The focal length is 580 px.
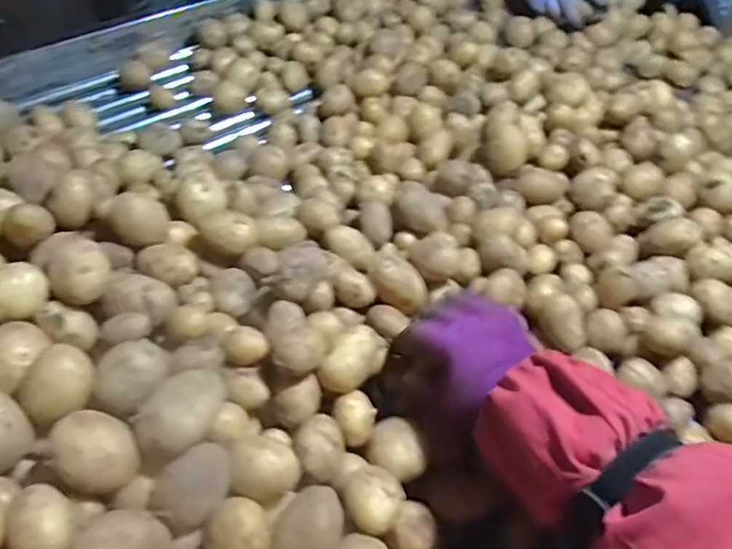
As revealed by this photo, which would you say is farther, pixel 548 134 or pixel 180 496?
pixel 548 134

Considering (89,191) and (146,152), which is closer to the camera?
(89,191)

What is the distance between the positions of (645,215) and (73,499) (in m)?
0.62

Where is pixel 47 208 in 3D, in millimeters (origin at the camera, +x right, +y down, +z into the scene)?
(-303, -63, 552)

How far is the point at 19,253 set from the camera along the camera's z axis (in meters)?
0.55

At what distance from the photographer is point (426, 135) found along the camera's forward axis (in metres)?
0.76

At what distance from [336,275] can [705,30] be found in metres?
0.86

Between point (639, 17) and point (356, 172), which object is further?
point (639, 17)

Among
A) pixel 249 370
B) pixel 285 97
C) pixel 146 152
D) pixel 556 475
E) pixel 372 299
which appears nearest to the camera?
pixel 556 475

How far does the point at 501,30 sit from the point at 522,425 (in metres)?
0.79

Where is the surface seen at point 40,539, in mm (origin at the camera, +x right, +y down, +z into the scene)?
(-204, 166, 363)

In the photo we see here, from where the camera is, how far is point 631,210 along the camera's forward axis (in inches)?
25.90

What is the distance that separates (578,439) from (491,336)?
0.13 metres

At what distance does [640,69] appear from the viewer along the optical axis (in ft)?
3.13

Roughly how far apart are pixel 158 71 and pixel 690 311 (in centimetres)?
76.7

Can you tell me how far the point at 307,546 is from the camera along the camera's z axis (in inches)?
15.91

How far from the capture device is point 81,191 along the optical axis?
0.56 meters

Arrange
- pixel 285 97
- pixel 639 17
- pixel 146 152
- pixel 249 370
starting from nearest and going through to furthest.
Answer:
pixel 249 370
pixel 146 152
pixel 285 97
pixel 639 17

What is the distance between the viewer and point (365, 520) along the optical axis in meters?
0.44

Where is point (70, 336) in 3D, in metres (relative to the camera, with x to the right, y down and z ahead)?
(-0.241, 0.050, 0.473)

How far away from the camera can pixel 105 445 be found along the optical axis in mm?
394

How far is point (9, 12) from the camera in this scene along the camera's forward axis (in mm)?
1297

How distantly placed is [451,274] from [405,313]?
7.0 cm
